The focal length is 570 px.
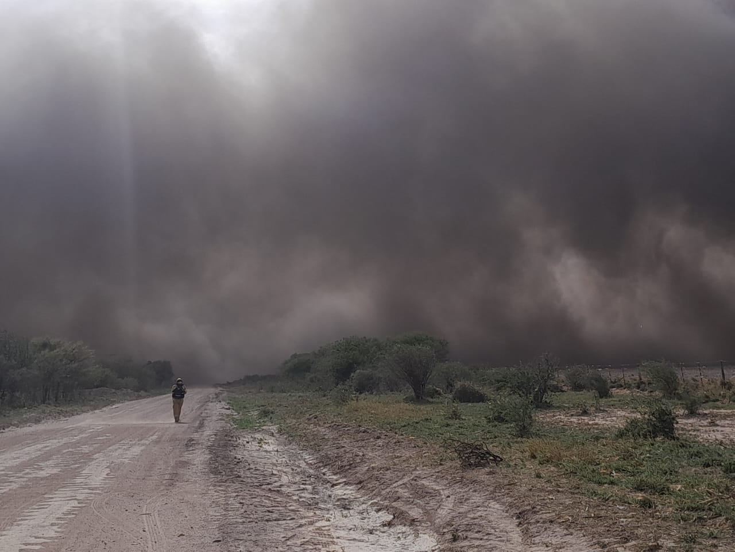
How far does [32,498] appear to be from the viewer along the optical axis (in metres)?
11.2

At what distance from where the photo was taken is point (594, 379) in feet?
163

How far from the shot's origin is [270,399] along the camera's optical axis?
2462 inches

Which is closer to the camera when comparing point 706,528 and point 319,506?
point 706,528

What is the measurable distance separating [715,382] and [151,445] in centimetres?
4668

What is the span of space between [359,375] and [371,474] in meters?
50.6

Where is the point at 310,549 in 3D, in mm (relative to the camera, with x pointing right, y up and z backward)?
(-853, -4128, -8586)

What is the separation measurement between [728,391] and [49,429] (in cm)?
4073

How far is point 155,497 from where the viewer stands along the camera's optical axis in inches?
461

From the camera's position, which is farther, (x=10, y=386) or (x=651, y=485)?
(x=10, y=386)

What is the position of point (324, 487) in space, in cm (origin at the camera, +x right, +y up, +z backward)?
(-109, -536, -1446)

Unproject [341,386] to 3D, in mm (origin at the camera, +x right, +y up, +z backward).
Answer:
(-2746, -11879, -61156)

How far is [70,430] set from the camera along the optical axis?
27.4 meters

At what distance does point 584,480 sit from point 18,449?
1818 centimetres

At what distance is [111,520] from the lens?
9695mm

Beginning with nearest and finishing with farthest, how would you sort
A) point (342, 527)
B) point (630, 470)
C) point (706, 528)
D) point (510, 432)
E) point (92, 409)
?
point (706, 528) < point (342, 527) < point (630, 470) < point (510, 432) < point (92, 409)

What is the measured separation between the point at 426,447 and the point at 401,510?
6949 millimetres

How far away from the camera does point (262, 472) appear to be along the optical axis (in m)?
15.7

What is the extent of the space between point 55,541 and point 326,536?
13.5 feet

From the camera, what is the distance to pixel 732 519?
8.30m

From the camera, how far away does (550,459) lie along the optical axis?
1427 centimetres

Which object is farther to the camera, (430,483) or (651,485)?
(430,483)

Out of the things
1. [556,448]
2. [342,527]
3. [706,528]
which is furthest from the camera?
[556,448]
